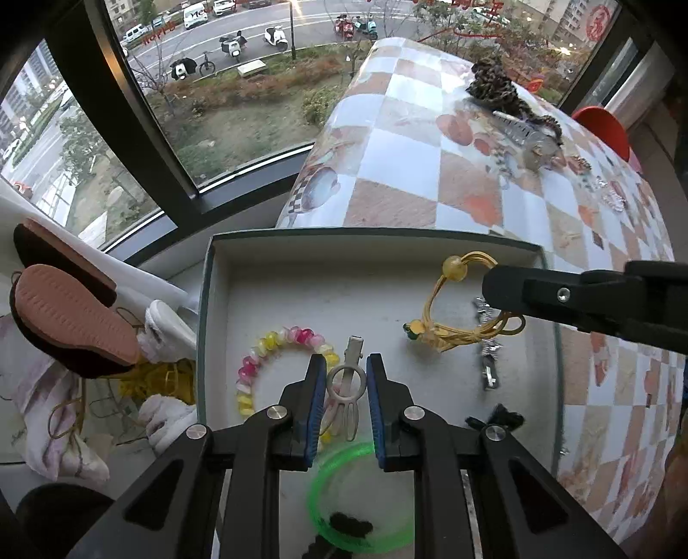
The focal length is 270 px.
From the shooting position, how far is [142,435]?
520 mm

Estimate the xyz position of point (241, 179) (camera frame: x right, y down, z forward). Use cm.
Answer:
(-28.5, -30.8, 62.5)

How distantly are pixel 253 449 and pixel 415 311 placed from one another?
123 millimetres

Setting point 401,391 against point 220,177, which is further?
point 220,177

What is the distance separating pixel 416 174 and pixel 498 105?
0.624ft

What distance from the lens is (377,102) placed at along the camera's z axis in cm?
21.8

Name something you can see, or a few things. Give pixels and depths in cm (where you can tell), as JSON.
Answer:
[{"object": "open box", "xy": [207, 302], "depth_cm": 12.1}, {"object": "limp yellow cord bracelet", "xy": [456, 314]}, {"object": "red signs", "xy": [156, 35]}]

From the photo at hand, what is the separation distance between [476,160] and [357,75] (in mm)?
190

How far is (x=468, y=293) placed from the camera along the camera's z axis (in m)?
0.165

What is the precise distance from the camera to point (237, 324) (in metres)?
0.148

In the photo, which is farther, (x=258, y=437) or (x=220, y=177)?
(x=220, y=177)

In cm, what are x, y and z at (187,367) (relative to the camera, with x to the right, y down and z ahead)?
(-43.6, 19.9, 61.1)

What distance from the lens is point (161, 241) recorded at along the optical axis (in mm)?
582

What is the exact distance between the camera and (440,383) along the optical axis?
0.486 feet

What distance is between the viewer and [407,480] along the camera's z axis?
130 mm

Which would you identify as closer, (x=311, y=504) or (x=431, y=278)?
(x=311, y=504)

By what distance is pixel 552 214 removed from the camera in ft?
0.666

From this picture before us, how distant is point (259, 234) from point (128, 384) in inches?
30.87
